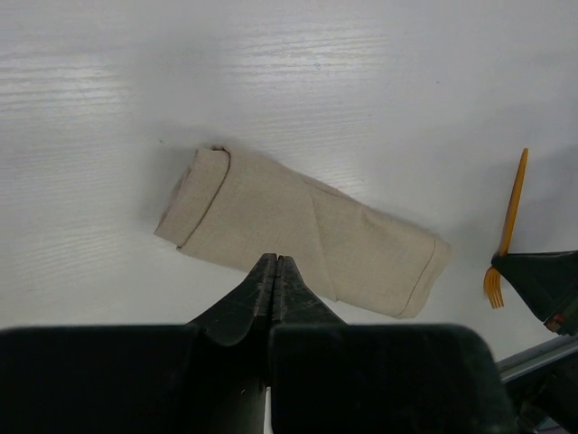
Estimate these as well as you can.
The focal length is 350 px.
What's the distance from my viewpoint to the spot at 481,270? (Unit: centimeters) 38.9 cm
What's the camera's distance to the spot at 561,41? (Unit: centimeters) 31.5 cm
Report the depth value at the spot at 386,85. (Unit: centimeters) 27.1 cm
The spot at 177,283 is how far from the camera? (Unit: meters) 0.267 m
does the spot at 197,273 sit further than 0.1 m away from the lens yep
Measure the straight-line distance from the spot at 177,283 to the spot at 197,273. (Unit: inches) 0.6 in
